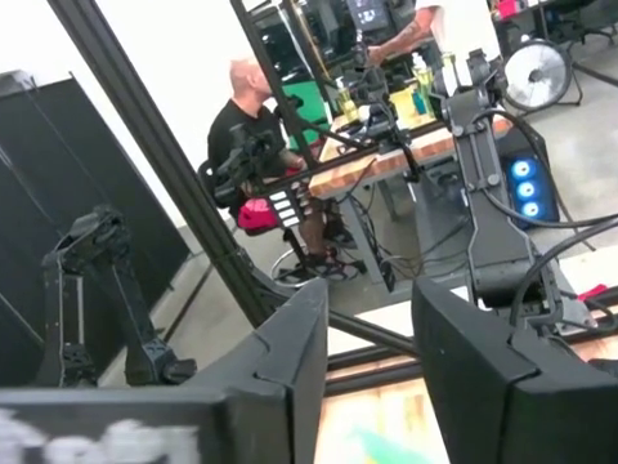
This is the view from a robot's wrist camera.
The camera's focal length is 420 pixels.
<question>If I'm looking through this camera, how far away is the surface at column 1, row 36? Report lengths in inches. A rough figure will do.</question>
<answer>121 inches</answer>
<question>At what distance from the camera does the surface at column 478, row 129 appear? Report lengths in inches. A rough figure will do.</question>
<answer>17 inches</answer>
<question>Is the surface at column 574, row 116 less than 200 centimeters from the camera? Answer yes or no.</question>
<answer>No</answer>
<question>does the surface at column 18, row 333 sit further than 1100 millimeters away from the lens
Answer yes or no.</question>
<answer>Yes</answer>
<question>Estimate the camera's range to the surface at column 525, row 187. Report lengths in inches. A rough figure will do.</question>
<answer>80 inches</answer>
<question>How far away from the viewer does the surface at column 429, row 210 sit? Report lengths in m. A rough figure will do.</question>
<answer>2.30 meters</answer>
